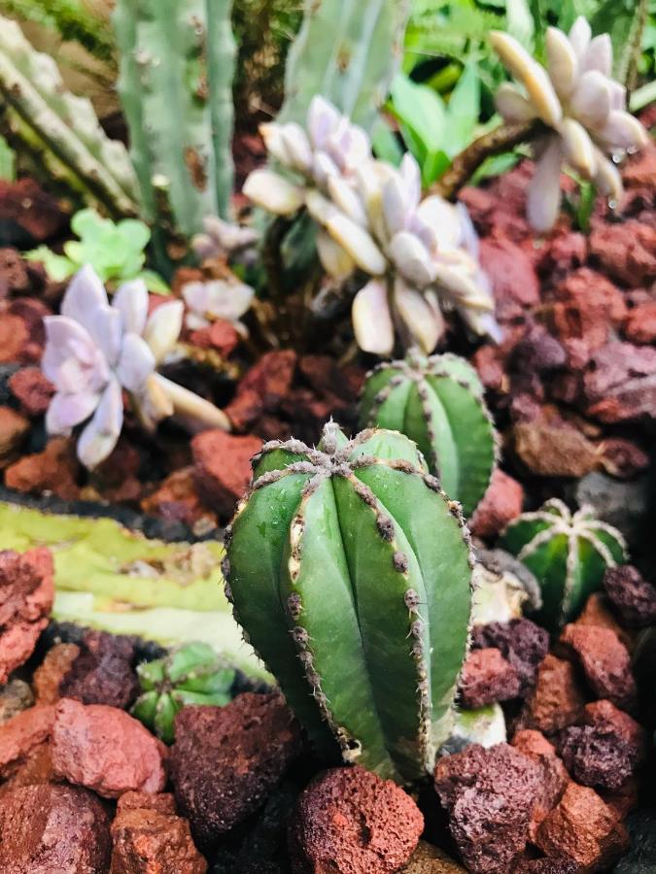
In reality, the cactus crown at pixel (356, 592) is 6.4 cm wide.
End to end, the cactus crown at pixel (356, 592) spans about 9.7 cm.
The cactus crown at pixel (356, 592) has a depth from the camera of 30.1 cm.
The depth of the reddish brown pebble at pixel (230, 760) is 34.2 cm.
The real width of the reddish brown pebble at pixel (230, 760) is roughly 3.5 cm.
